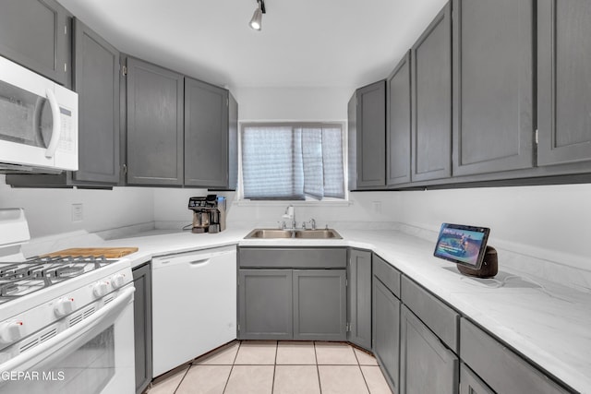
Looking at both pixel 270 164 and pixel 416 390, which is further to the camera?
pixel 270 164

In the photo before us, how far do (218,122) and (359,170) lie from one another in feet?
4.67

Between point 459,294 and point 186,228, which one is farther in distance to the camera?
point 186,228

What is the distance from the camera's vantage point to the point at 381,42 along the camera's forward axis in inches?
71.7

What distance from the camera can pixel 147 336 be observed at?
4.78 feet

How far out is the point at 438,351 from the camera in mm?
942

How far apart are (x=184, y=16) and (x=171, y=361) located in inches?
93.4

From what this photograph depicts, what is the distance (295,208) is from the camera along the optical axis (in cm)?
255

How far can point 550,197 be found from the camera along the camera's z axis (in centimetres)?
104

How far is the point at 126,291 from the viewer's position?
46.8 inches

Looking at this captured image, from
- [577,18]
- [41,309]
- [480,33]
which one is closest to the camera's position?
[577,18]

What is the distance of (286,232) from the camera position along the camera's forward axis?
8.03 feet

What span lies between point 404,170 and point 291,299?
137cm

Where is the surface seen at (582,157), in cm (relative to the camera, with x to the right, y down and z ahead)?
(79, -11, 63)

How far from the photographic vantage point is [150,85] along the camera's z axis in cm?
180

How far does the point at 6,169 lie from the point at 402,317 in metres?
2.10

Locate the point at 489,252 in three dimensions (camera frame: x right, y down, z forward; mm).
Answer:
(863, 246, 1008)

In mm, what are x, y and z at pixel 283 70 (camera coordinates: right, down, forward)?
(-123, -1252, 2246)

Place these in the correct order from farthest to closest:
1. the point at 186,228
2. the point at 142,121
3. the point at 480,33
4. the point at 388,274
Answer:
the point at 186,228 → the point at 142,121 → the point at 388,274 → the point at 480,33

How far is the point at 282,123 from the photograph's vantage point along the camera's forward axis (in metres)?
2.60

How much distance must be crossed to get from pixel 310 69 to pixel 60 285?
92.2 inches

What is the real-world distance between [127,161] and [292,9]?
5.16 ft

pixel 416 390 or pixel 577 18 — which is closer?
pixel 577 18
